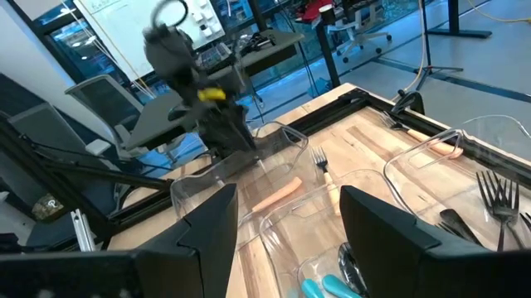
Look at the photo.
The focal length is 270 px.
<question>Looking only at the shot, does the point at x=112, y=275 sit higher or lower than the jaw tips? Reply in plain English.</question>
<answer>In the shot, the point at x=112, y=275 appears lower than the jaw tips.</answer>
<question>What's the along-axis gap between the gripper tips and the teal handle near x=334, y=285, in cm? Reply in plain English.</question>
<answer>Ignoring sideways offset, the teal handle near x=334, y=285 is ahead of the fingertips along the tool axis by 16.6 centimeters.</answer>
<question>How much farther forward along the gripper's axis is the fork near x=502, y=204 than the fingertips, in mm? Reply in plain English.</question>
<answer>Moving straight along its axis, the tool tip reaches the level of the fork near x=502, y=204 after 205 millimeters.</answer>
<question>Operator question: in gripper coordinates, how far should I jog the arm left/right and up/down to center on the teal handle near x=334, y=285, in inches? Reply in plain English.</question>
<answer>In the gripper frame, pointing the fingers straight at the teal handle near x=334, y=285 calls for a shift of 2.8 inches to the right and 9.1 inches down.</answer>
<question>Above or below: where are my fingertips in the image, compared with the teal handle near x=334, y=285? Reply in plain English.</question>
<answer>In the image, the fingertips are above the teal handle near x=334, y=285.</answer>
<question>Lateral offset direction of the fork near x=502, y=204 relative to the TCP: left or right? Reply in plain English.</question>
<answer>Aligning the TCP with the fork near x=502, y=204 requires a shift to the right.</answer>
